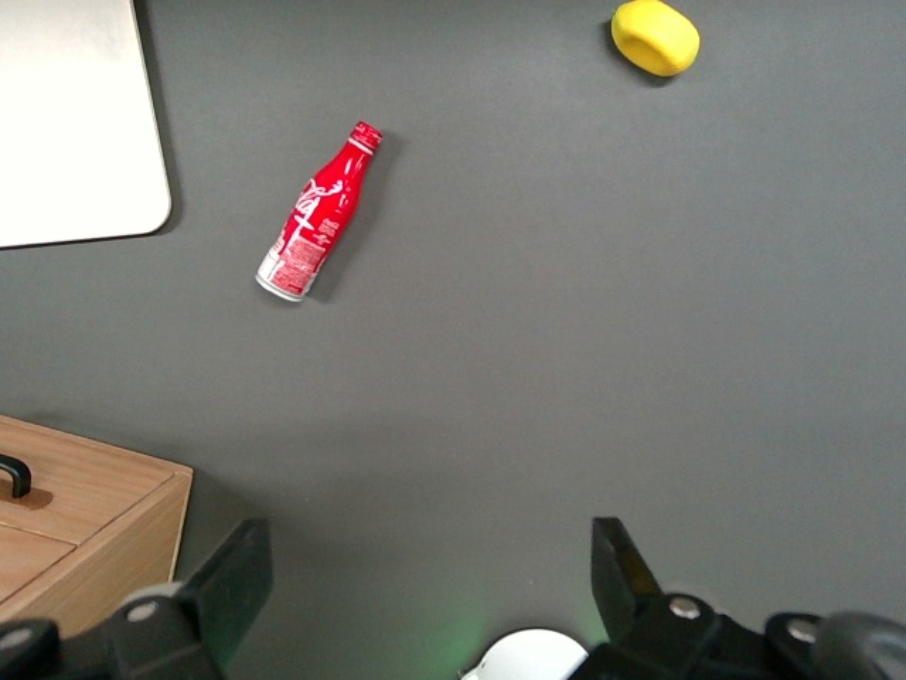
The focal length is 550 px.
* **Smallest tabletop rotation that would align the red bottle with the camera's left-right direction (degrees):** 56 deg
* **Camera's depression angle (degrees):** 80 deg
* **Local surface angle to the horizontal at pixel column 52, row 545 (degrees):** 86 deg
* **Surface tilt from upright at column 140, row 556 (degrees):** 1 deg
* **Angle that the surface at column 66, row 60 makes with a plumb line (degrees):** 89 deg
